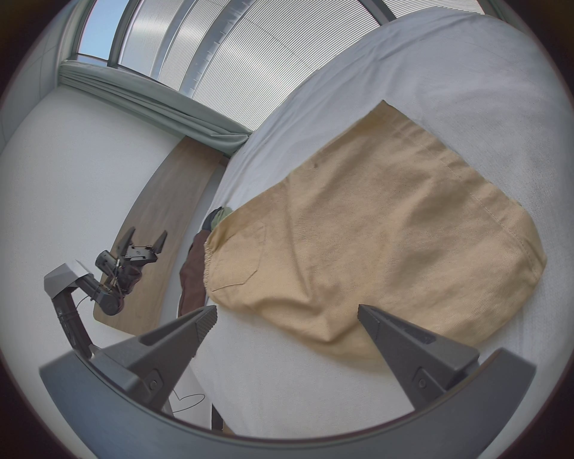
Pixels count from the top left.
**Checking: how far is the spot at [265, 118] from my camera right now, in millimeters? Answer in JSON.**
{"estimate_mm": 1070}

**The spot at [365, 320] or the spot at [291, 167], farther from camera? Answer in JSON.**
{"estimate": "spot at [291, 167]"}

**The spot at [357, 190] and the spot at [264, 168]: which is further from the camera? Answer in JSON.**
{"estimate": "spot at [264, 168]"}

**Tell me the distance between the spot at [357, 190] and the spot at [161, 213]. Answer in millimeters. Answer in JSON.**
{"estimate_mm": 1107}

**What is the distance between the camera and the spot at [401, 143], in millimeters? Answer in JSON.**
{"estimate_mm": 131}

